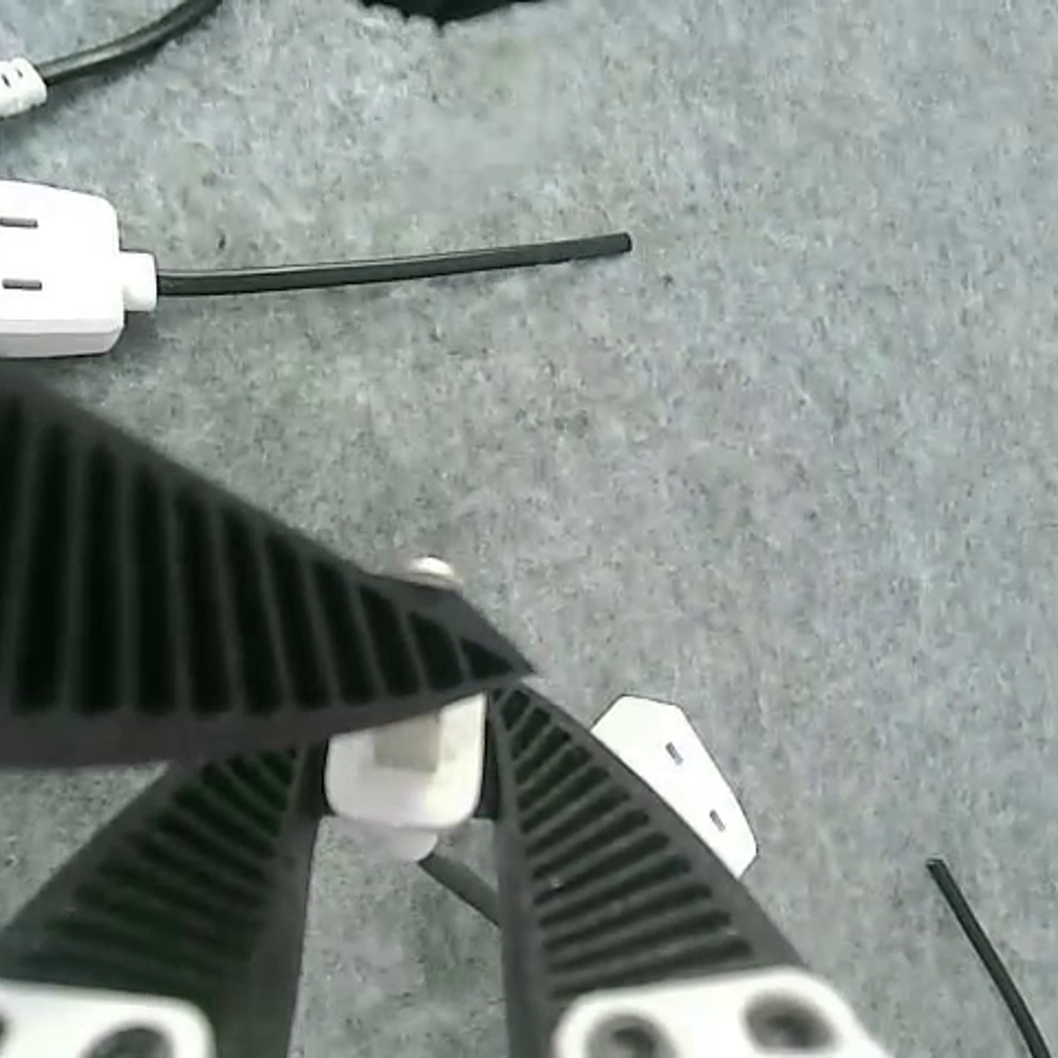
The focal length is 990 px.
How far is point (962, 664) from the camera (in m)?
0.311
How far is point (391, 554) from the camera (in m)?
0.233
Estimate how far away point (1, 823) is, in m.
0.191
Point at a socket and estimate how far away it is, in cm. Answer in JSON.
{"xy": [679, 774], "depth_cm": 23.2}
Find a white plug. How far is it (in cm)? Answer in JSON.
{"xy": [402, 787], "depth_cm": 10.4}
